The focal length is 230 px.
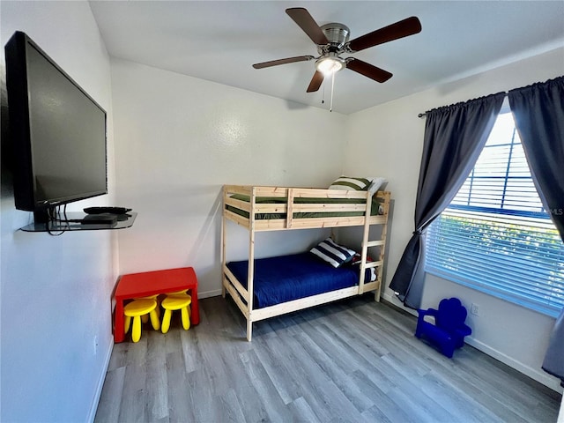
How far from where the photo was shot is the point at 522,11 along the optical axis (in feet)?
4.50

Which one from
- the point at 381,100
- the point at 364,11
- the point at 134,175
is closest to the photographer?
the point at 364,11

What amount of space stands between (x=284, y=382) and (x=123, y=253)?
6.55 feet

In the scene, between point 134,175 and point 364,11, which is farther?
point 134,175

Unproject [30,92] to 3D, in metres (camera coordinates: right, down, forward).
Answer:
(-0.67, -0.32, 0.60)

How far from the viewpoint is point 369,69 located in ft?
5.55

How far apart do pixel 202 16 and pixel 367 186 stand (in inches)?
90.0

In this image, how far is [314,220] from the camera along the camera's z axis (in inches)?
90.2

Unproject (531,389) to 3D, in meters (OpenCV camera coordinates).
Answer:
(1.90, 1.36, 1.72)

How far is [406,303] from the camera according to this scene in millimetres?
2576

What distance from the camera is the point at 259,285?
7.32 feet

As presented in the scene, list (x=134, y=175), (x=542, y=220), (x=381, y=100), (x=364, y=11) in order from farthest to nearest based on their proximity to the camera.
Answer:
(x=381, y=100)
(x=134, y=175)
(x=542, y=220)
(x=364, y=11)

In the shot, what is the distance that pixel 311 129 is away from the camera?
3.30 meters

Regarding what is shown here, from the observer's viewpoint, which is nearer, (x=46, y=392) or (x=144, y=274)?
(x=46, y=392)

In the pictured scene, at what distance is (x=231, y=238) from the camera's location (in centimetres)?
288

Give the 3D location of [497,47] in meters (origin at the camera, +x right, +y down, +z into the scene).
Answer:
(1.63, -1.24, 1.71)

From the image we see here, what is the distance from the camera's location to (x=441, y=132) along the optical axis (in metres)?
2.28

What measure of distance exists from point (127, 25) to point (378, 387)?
3.27 meters

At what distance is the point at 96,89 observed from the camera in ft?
5.47

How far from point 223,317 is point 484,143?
3.03 m

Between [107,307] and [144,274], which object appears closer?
[107,307]

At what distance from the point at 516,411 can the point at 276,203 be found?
228 cm

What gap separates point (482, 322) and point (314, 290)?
61.3 inches
